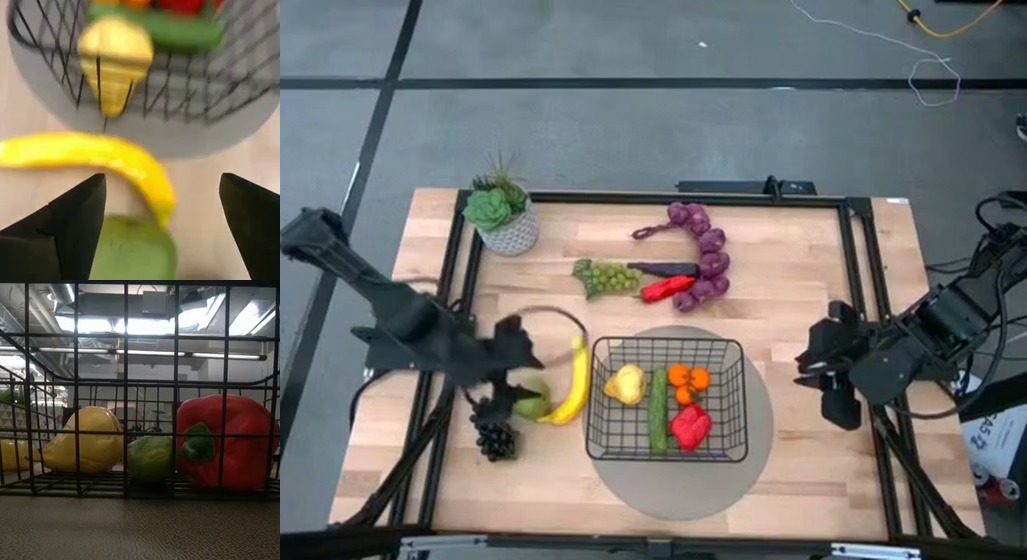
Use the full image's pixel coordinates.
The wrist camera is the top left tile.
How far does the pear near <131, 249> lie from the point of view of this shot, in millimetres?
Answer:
194
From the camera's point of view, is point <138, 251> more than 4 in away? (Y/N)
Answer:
Y.
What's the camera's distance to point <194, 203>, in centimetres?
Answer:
28.7
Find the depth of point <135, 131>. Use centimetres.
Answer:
30.4
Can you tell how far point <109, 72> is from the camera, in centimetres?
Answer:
24.3
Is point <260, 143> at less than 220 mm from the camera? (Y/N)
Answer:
N.
